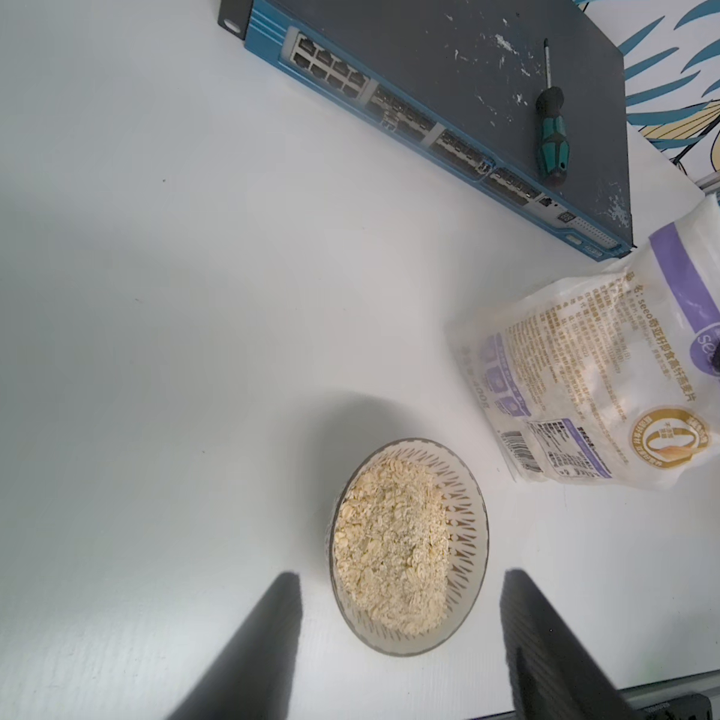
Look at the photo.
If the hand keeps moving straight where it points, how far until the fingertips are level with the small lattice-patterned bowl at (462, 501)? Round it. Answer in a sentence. The forward offset of the small lattice-patterned bowl at (462, 501) from the gripper's fingertips along the tool axis is 15 centimetres.
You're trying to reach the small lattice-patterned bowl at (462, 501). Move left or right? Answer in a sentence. The small lattice-patterned bowl at (462, 501) lies to the gripper's right.
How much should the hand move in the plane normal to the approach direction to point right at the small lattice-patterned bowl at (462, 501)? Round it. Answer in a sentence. To center the small lattice-patterned bowl at (462, 501) on the tool axis, the gripper moves 4 centimetres right and 12 centimetres down.
